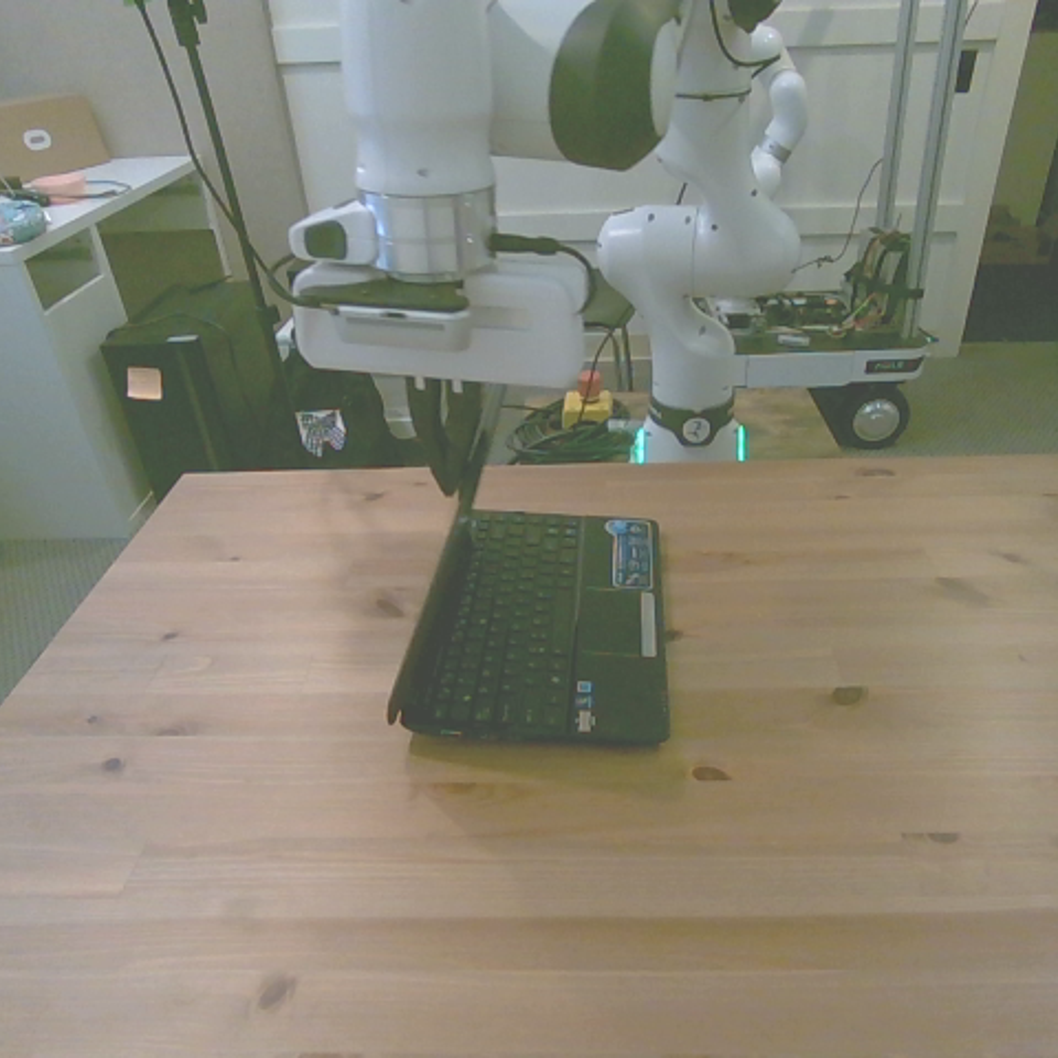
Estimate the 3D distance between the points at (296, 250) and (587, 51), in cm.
21.5
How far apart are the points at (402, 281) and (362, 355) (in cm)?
7.0
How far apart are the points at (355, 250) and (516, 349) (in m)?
0.117
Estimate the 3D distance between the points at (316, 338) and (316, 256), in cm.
6.4
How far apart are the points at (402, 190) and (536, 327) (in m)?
0.115
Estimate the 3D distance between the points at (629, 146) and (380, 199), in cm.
15.8
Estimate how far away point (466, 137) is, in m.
0.502
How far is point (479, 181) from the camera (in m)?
0.518
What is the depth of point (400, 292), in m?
0.555
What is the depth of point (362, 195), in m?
0.522
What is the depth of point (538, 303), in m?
0.549
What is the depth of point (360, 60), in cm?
47.5
